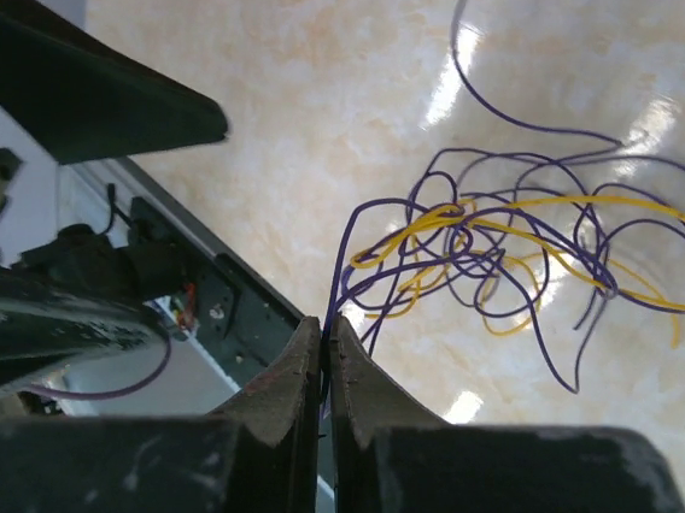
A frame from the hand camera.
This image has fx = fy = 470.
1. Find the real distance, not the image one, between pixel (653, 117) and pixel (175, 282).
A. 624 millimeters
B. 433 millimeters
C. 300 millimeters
B. 433 millimeters
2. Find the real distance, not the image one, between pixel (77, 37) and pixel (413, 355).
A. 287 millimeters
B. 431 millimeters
A. 287 millimeters
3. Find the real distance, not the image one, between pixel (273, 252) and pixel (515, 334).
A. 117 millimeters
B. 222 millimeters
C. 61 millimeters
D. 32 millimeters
B. 222 millimeters
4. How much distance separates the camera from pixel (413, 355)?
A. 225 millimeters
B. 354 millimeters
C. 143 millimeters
B. 354 millimeters
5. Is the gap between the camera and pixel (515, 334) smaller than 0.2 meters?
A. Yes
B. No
B. No
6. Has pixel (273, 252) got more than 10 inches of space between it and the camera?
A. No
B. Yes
B. Yes
